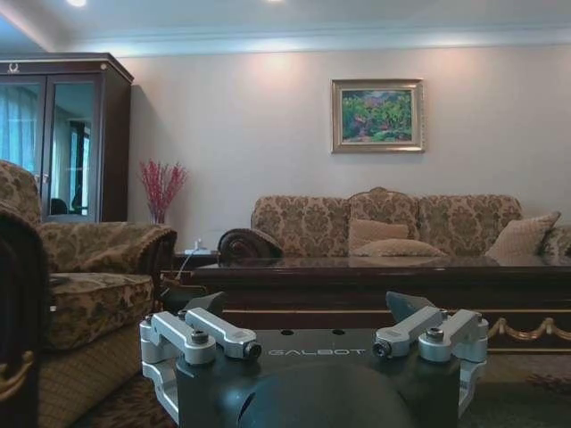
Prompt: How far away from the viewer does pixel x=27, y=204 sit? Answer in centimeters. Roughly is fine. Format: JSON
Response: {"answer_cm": 161}

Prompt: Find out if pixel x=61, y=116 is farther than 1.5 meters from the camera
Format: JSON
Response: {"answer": true}

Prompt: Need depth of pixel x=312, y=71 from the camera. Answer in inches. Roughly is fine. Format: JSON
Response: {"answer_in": 124}

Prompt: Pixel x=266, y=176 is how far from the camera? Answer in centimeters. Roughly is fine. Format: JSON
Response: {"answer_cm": 309}

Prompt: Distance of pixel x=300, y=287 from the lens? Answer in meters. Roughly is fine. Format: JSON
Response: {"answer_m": 0.84}

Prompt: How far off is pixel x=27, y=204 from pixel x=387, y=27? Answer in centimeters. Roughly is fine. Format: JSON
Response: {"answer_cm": 310}

